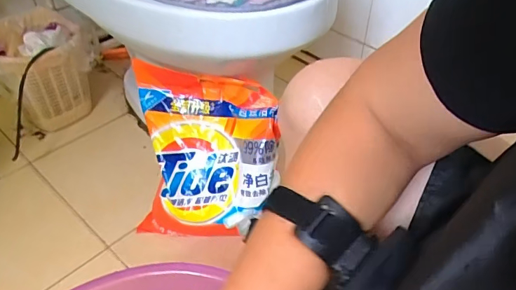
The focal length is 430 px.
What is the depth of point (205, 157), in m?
0.700
